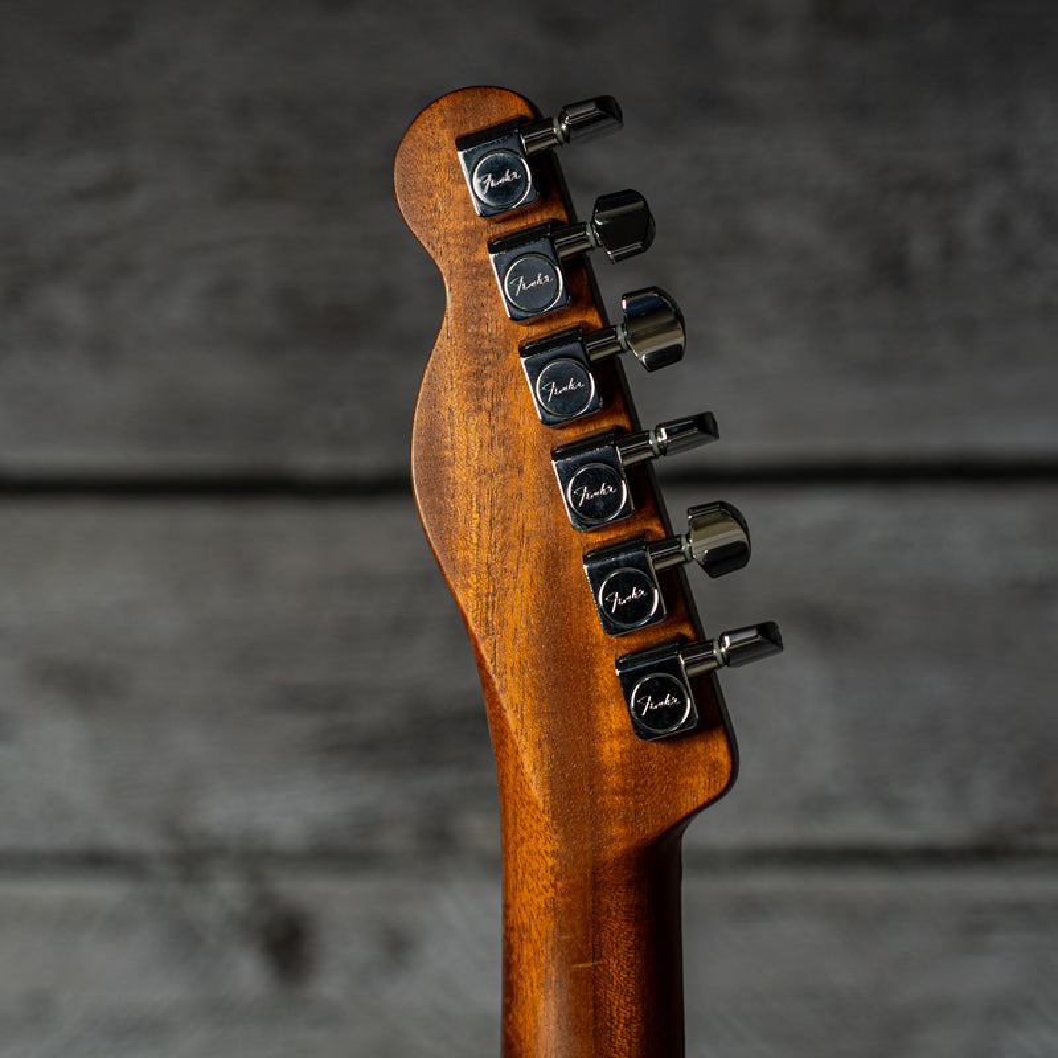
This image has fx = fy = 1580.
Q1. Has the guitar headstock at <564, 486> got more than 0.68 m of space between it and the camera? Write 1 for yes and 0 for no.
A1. 0

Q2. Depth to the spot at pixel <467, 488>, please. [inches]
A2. I'd estimate 14.7 in.

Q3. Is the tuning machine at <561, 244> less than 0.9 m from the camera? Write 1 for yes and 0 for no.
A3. 1

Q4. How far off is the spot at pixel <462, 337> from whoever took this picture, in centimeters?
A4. The depth is 37.1 cm.

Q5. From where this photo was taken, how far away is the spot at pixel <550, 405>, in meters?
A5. Depth: 0.363 m.

